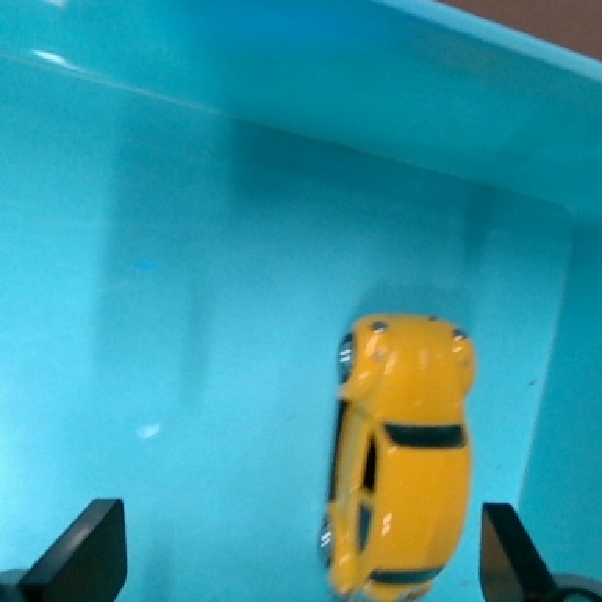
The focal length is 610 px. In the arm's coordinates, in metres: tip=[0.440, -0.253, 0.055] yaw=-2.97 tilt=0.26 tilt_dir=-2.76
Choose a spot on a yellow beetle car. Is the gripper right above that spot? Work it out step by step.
Yellow beetle car: pixel (396, 512)
Going straight down, the gripper lands at: (276, 450)
Offset right in the image ≈ 0.032 m
Offset up in the image ≈ -0.012 m
Image right, in the arm's axes = (cos(yaw), sin(yaw)) = (cos(-2.97), sin(-2.97)) = (-0.985, -0.171)
Image up, in the arm's axes = (-sin(yaw), cos(yaw)) = (0.171, -0.985)
Move = offset right × image right + offset up × image up = 0.032 × (-0.985, -0.171) + (-0.012) × (0.171, -0.985) = (-0.034, 0.006) m
Goal = tip + move = (0.440, -0.253) + (-0.034, 0.006) = (0.406, -0.247) m
Length of the move = √((-0.034)² + 0.006²) = 0.035 m
Lined up (within 0.02 m)? 0.035 ≥ 0.02, so no
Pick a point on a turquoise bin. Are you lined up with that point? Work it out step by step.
Turquoise bin: pixel (152, 152)
Going straight down, the gripper lands at: (276, 450)
Offset right in the image ≈ -0.041 m
Offset up in the image ≈ 0.105 m
Image right, in the arm's axes = (cos(yaw), sin(yaw)) = (cos(-2.97), sin(-2.97)) = (-0.985, -0.171)
Image up, in the arm's axes = (-sin(yaw), cos(yaw)) = (0.171, -0.985)
Move = offset right × image right + offset up × image up = -0.041 × (-0.985, -0.171) + 0.105 × (0.171, -0.985) = (0.058, -0.096) m
Goal = tip + move = (0.440, -0.253) + (0.058, -0.096) = (0.498, -0.349) m
Length of the move = √(0.058² + (-0.096)²) = 0.112 m
Lined up (within 0.02 m)? 0.112 ≥ 0.02, so no
